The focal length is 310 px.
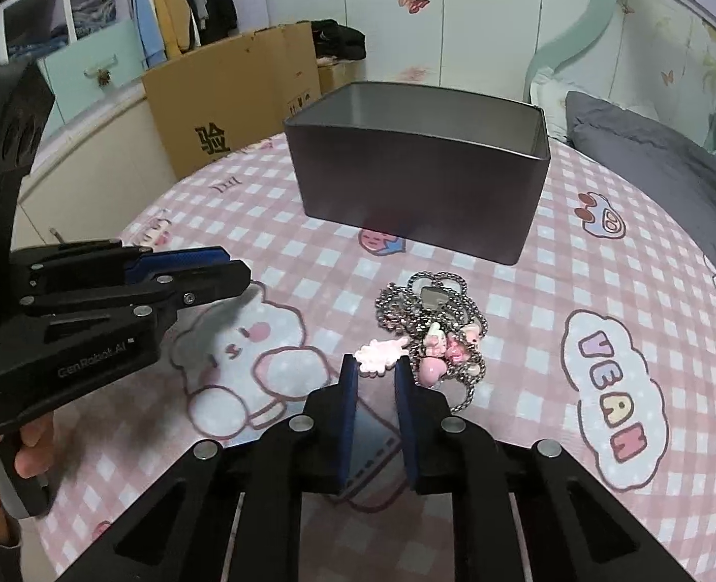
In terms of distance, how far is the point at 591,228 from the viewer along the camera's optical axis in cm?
17.3

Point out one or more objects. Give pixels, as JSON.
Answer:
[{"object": "tangled bead chain", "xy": [426, 306]}]

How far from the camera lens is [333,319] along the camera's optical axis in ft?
0.488

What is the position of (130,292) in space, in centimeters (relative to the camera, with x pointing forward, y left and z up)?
(9.0, 8.1, -0.1)

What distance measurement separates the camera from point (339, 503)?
97 mm

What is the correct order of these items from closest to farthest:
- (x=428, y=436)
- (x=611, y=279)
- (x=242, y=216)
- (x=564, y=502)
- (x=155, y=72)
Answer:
(x=564, y=502), (x=428, y=436), (x=611, y=279), (x=242, y=216), (x=155, y=72)

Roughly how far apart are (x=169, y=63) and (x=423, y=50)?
0.959m

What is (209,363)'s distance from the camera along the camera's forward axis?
0.456 ft

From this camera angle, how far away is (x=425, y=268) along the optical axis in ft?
0.537

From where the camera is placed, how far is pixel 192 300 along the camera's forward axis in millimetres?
117

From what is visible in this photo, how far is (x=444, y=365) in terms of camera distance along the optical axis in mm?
120

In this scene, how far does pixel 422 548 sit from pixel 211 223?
23.0 centimetres

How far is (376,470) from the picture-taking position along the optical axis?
0.340 ft

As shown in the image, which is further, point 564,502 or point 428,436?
point 428,436

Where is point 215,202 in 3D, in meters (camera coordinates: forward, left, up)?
(0.229, 0.116, 0.071)

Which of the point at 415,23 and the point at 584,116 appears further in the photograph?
the point at 415,23

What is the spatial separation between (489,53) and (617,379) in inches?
53.17

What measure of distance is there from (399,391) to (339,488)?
1.74 inches
